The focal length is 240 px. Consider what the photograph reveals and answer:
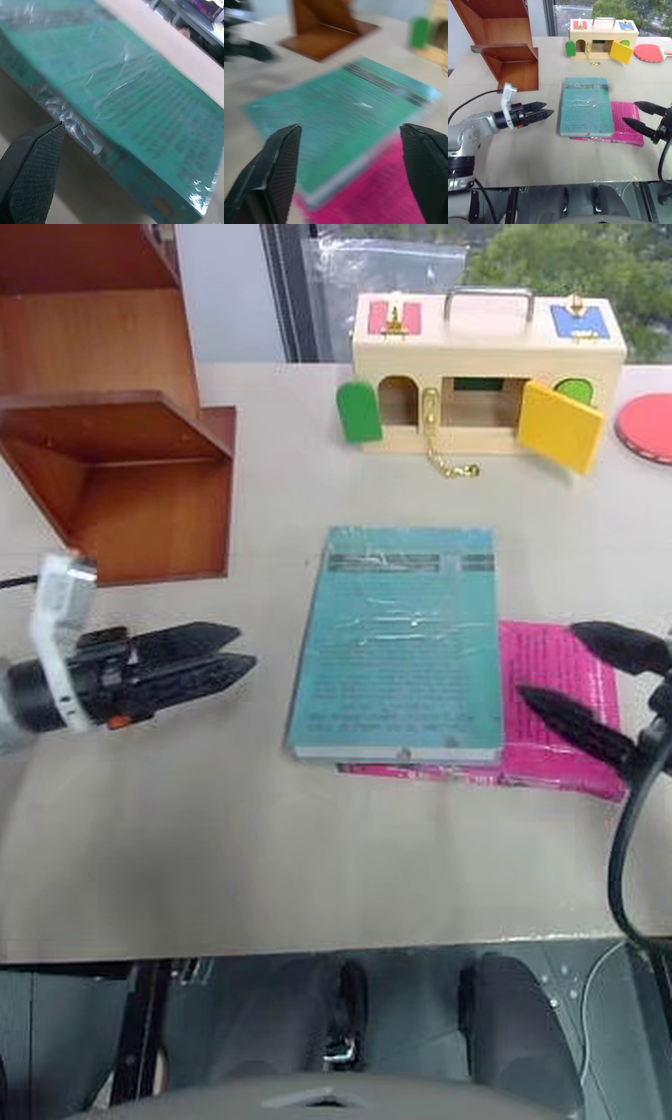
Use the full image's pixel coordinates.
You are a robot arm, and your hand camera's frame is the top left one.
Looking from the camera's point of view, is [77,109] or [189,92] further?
[189,92]

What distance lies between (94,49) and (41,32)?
1.88 inches

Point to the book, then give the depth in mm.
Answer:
[113, 110], 158 mm

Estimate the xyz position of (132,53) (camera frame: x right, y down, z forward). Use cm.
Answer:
(2.1, -5.9, 24.4)

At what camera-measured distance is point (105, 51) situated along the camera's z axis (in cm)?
21.4

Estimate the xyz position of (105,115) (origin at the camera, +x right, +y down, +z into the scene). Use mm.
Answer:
(-4, 2, 155)

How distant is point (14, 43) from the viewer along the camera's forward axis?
6.24 inches

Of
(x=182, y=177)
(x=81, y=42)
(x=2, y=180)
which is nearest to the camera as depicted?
(x=2, y=180)

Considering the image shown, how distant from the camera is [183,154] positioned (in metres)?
0.167

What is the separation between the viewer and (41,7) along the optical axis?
201mm

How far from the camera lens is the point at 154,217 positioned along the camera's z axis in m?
0.140

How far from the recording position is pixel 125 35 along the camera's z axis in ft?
0.877

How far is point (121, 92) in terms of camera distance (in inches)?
7.04

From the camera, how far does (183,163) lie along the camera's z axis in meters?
0.158

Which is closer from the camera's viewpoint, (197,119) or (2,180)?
(2,180)

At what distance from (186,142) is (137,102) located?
0.049 metres

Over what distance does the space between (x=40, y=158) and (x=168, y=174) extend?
0.293 feet

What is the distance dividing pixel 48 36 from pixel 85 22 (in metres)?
0.067
